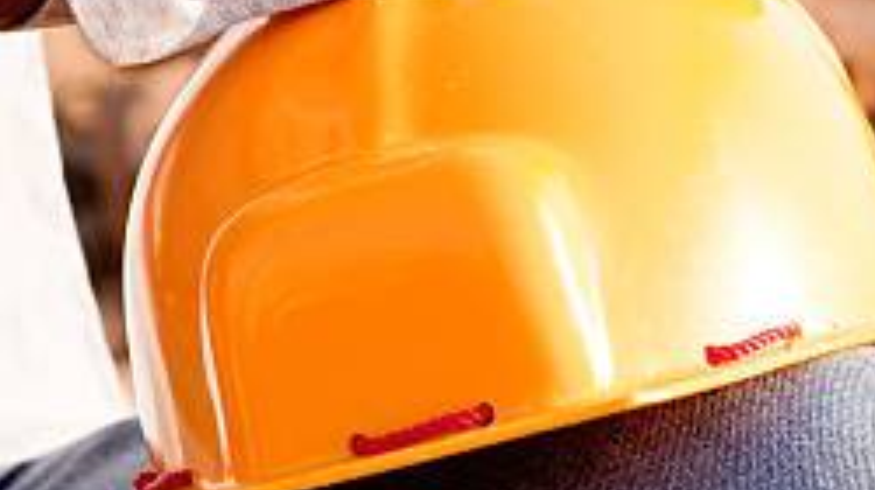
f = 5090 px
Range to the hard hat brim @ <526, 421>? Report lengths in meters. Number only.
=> 1.5
